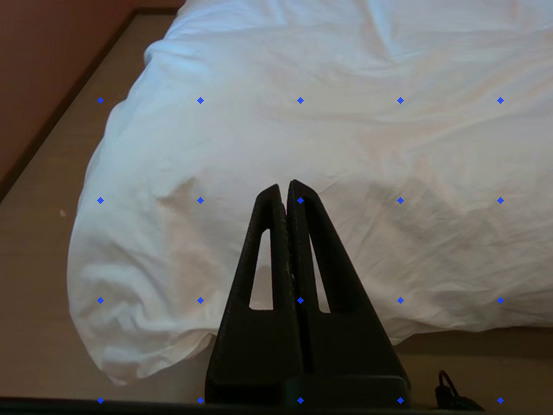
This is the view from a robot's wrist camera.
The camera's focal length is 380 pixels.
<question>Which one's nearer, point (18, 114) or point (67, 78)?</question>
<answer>Point (18, 114) is nearer.</answer>
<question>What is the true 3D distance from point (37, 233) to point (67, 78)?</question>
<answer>Close to 0.820 m.</answer>
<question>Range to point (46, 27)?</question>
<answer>Maybe 1.429 m.</answer>
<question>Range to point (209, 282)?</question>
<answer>The depth is 0.464 m.</answer>
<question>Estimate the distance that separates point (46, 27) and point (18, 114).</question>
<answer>It's about 0.407 m.</answer>
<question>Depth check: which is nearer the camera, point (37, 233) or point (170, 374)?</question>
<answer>That would be point (170, 374).</answer>
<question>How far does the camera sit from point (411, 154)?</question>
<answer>The depth is 0.438 m.</answer>
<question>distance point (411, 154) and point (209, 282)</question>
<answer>Approximately 0.282 m.</answer>
